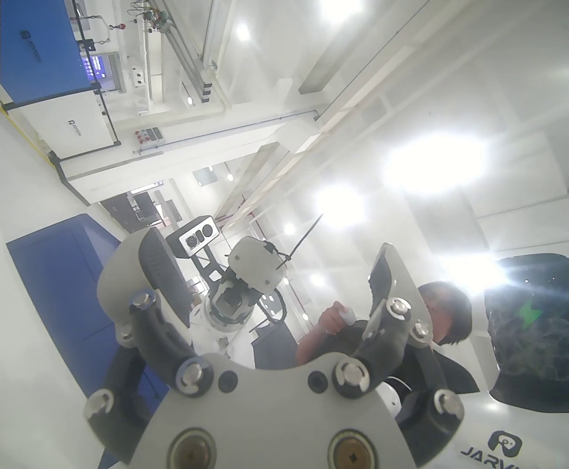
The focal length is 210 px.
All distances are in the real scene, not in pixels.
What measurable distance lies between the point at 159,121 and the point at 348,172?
4.615 metres

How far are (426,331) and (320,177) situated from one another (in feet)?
22.339

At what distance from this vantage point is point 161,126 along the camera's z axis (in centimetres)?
389.1

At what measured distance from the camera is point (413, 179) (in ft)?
15.335

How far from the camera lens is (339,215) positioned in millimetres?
6384

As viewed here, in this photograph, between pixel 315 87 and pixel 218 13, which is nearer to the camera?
pixel 218 13

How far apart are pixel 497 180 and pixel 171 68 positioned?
23.342ft

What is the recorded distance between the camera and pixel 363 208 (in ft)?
19.018

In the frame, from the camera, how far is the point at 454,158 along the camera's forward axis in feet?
13.063

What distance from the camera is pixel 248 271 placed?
0.709ft

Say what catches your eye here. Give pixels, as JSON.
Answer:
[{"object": "zip tie", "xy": [301, 239]}]

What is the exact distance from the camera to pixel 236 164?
7453 mm

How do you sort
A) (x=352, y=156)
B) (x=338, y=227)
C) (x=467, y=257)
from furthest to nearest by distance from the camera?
(x=338, y=227) → (x=352, y=156) → (x=467, y=257)

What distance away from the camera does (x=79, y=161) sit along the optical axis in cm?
335.4

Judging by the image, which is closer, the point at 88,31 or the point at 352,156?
the point at 88,31

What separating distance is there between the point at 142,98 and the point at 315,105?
4257 millimetres

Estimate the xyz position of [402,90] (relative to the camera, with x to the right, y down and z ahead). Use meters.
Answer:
(2.585, -2.961, 4.193)

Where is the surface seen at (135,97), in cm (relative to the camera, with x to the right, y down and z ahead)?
(-338.8, -328.0, 488.5)
